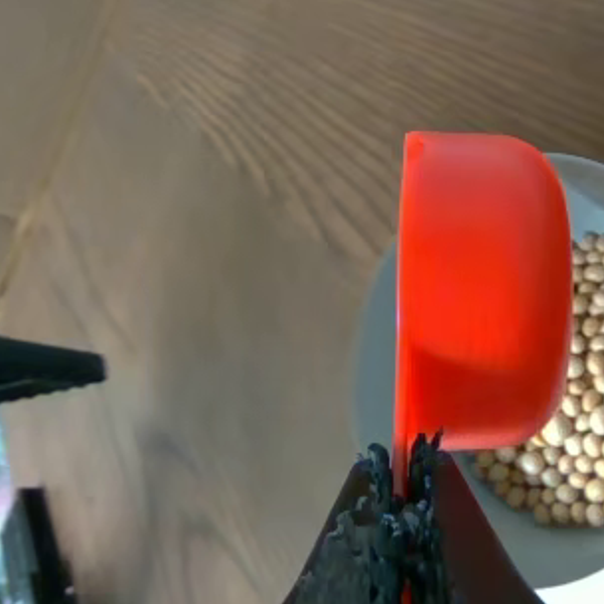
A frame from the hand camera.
Looking at this photo, what's the depth of the bowl near (x=561, y=557)?
Options: 1744 mm | 811 mm | 377 mm | 175 mm
175 mm
Width of the red-orange plastic scoop near (x=485, y=255) please.
Options: 29 mm | 56 mm
29 mm
Can u tell how long the red-orange plastic scoop near (x=485, y=255) is
Options: 31 mm | 56 mm | 17 mm | 102 mm
56 mm
